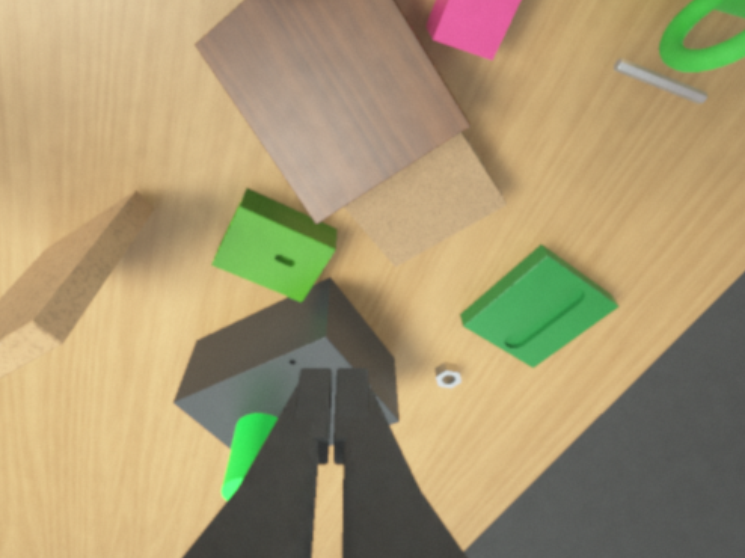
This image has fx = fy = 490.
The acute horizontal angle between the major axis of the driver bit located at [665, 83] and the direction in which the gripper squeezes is 19 deg.
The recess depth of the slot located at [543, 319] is 0.5 cm.
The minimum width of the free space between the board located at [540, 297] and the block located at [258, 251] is 12.0 cm.
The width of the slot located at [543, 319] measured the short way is 1.8 cm.
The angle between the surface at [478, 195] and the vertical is 90 deg.
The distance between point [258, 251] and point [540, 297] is 20.2 cm.
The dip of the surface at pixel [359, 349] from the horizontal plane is 90 deg.
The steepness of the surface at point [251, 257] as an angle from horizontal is 0 deg.
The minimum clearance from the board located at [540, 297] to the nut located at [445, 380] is 4.3 cm.
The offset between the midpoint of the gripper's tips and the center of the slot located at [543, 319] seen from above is 20.4 cm.
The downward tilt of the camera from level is 51 deg.
